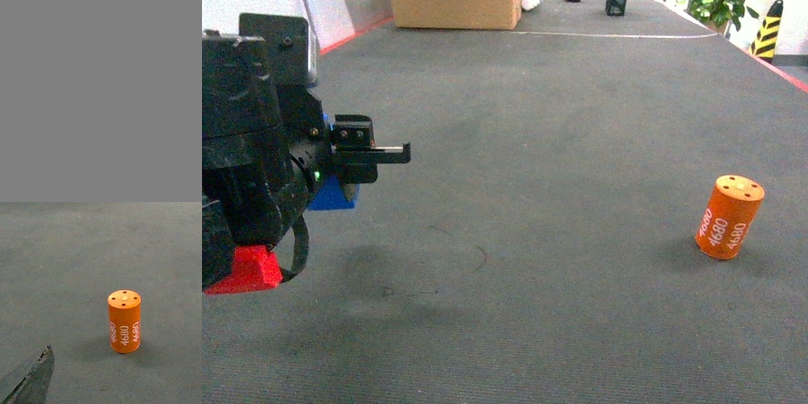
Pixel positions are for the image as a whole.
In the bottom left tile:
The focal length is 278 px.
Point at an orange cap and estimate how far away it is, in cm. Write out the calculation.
Position in the image: (125, 321)
Endpoints: (124, 290), (124, 353)
Span in the image = 353 - 290 = 63 px
Physical span ~ 9.2 cm
Distance from the camera = focal length * physical span / span in the image = 278 * 9.2 / 63 = 40.6 cm
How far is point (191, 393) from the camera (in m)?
0.34
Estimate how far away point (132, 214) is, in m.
1.03
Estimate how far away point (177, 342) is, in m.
0.42
